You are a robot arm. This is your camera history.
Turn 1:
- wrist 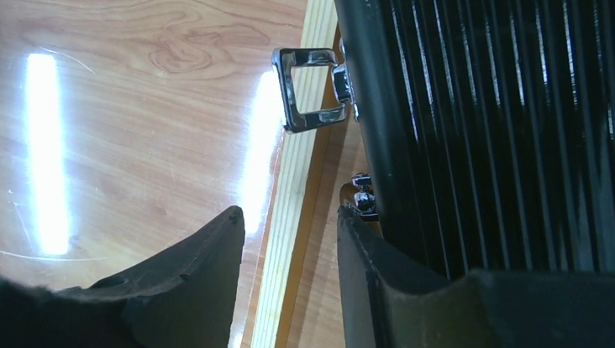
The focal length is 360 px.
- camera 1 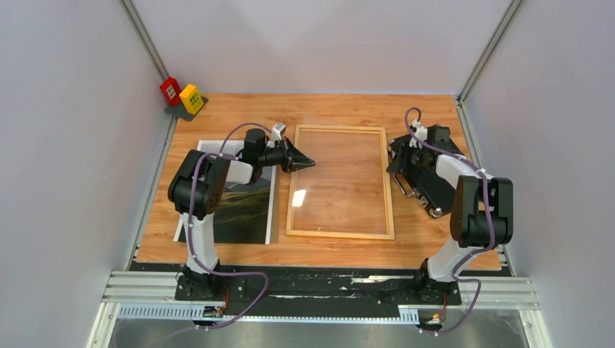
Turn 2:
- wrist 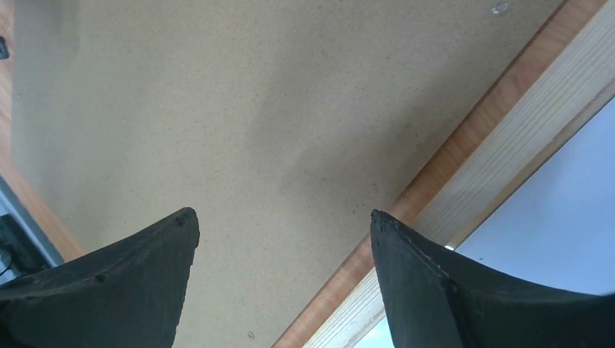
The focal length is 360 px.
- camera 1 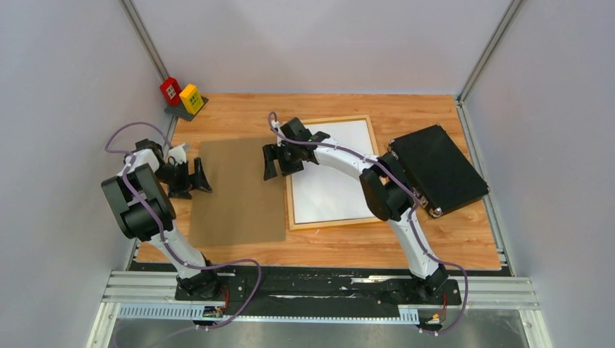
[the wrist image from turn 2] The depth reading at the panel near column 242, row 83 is 18.2 cm.
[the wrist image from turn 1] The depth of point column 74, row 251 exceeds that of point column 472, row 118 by 20.2 cm.
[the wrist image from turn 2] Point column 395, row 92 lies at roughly 14.6 cm from the camera.
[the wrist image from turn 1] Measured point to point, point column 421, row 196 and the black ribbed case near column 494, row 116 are 2.7 cm apart.
